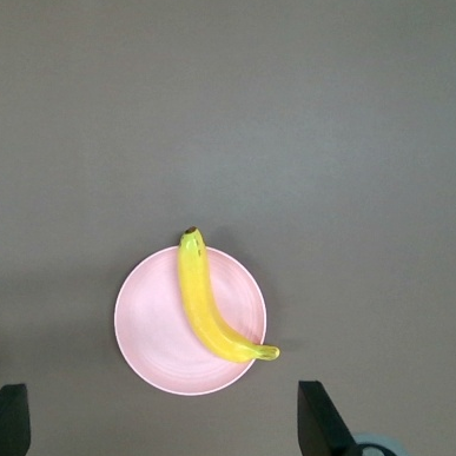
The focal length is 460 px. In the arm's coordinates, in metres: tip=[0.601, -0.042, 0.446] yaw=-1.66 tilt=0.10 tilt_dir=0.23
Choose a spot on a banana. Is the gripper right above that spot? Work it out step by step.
Banana: pixel (207, 311)
Spot straight below the gripper: (193, 265)
Gap right in the picture ≈ 0.018 m
Gap up in the picture ≈ -0.062 m
Picture right, in the arm's axes = (cos(yaw), sin(yaw)) = (cos(-1.66), sin(-1.66)) = (-0.089, -0.996)
Picture up, in the arm's axes = (-sin(yaw), cos(yaw)) = (0.996, -0.089)
Move = gap right × picture right + gap up × picture up = 0.018 × (-0.089, -0.996) + (-0.062) × (0.996, -0.089) = (-0.063, -0.012) m
Goal = tip + move = (0.601, -0.042) + (-0.063, -0.012) = (0.538, -0.054) m
Distance to move = √((-0.063)² + (-0.012)²) = 0.064 m
Lined up (within 0.02 m)? 0.064 ≥ 0.02, so no
